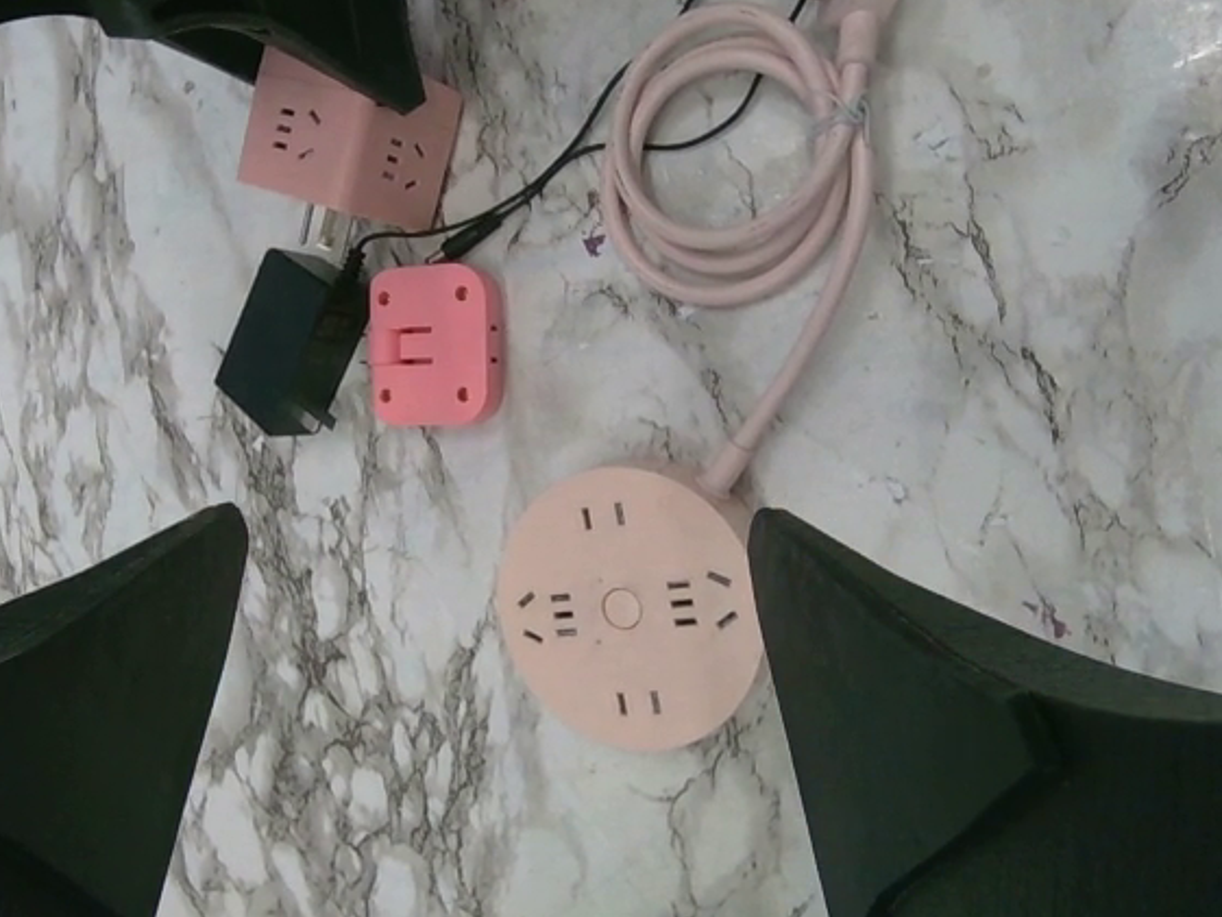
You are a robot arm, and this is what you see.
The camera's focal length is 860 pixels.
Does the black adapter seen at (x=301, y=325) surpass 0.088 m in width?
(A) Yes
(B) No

(B) No

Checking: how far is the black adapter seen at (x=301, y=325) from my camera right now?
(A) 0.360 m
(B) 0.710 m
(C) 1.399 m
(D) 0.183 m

(A) 0.360 m

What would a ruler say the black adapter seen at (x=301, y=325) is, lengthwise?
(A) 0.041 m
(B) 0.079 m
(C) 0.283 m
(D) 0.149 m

(B) 0.079 m

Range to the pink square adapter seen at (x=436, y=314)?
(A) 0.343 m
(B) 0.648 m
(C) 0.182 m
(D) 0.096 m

(A) 0.343 m

